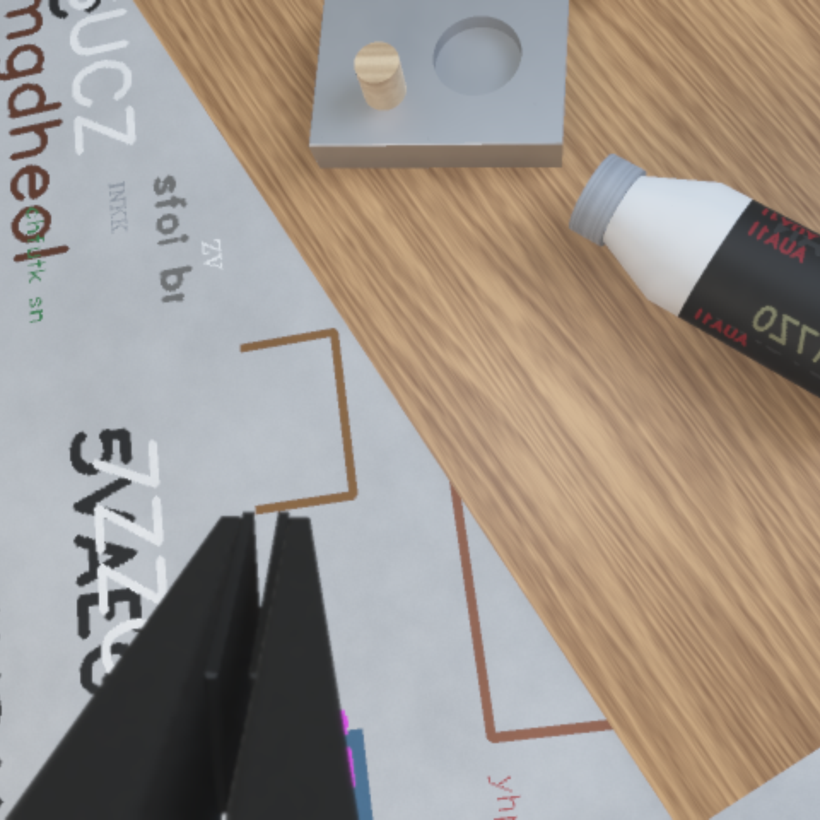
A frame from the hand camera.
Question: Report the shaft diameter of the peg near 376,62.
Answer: Approx. 17 millimeters.

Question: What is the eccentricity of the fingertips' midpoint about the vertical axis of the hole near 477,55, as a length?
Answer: Approx. 206 millimeters.

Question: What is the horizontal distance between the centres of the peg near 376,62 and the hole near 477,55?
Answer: Approx. 38 millimeters.

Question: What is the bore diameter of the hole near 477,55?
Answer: Approx. 34 millimeters.

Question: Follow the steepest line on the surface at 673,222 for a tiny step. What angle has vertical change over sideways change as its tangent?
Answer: Approx. 25°.

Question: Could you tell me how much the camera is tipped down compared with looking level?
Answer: Approx. 75°.

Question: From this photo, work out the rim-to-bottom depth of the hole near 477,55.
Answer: Approx. 7 millimeters.

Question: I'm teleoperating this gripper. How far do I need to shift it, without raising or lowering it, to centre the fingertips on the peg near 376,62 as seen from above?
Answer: Approx. 195 millimeters.

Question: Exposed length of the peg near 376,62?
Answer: Approx. 19 millimeters.

